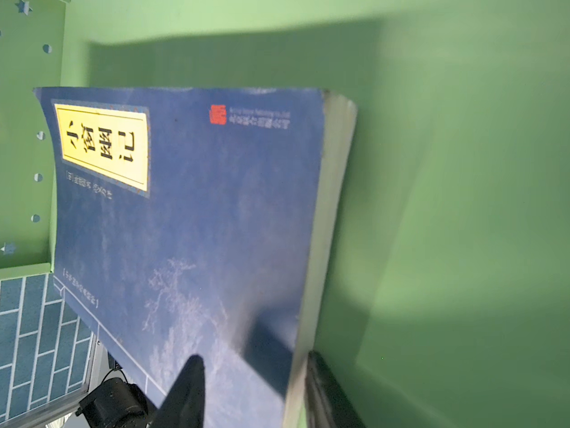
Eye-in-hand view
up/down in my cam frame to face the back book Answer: up
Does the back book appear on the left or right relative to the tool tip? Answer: left
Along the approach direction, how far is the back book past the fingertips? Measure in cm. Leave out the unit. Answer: 3.3
